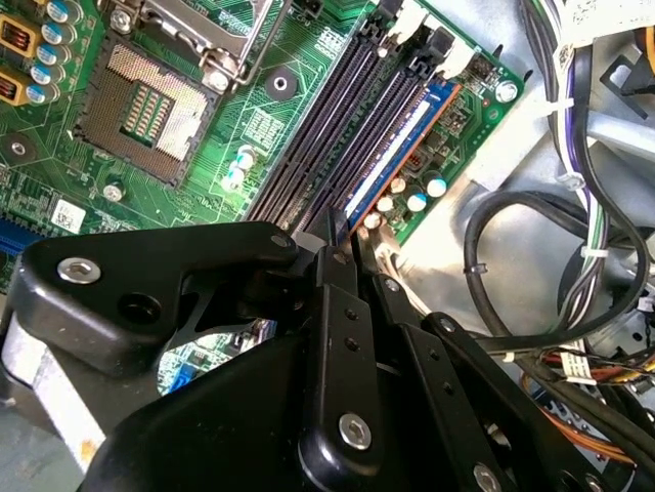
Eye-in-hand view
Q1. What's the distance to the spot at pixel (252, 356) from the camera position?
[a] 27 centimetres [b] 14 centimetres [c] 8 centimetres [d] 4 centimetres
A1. [c] 8 centimetres

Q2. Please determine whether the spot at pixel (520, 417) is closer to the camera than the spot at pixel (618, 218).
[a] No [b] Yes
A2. [b] Yes

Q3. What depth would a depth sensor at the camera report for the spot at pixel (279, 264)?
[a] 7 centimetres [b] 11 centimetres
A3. [b] 11 centimetres

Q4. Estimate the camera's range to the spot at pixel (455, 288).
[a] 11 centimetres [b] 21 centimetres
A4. [b] 21 centimetres

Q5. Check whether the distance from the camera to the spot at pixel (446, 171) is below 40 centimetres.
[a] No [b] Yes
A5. [b] Yes

